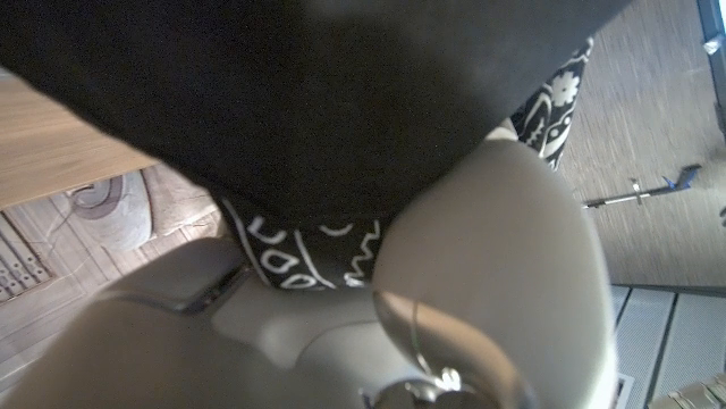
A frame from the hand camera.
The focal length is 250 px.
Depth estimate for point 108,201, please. ~0.38 metres.
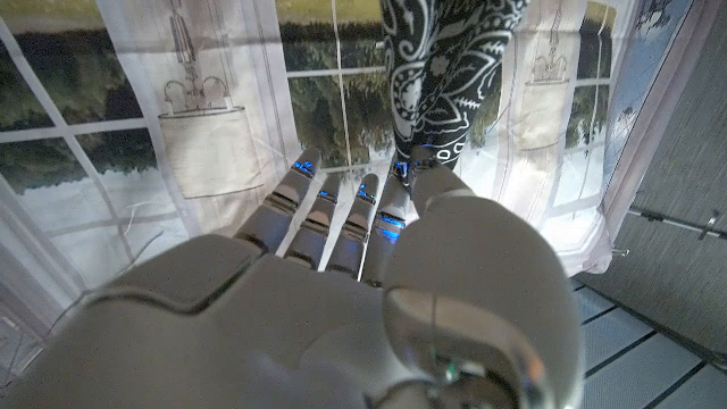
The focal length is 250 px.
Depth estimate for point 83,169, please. ~0.33 metres.
